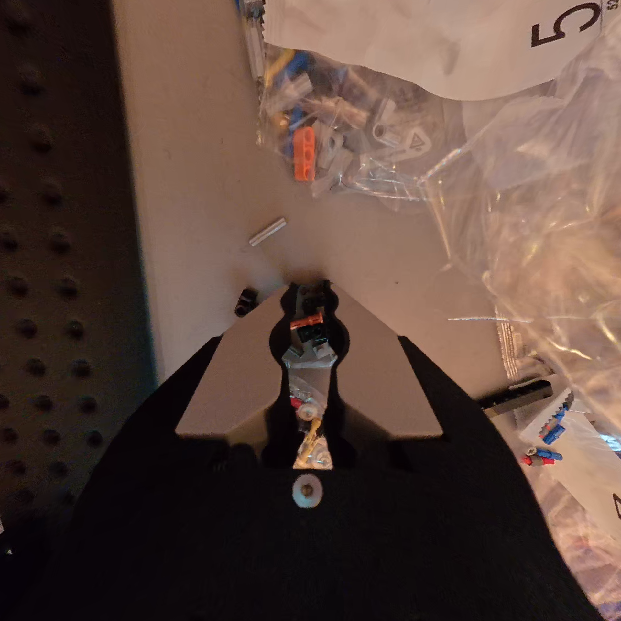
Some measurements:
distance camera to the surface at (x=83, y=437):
14.8 centimeters
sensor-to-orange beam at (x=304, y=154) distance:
12.9 centimeters
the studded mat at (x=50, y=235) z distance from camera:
12.4 centimeters
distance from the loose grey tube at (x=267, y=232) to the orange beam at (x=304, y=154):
4.2 centimeters
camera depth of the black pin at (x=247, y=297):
15.0 centimeters
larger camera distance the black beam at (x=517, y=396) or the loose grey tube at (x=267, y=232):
the black beam
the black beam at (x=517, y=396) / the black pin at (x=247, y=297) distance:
18.4 centimeters
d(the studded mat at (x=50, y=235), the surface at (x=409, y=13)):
18.4 centimeters
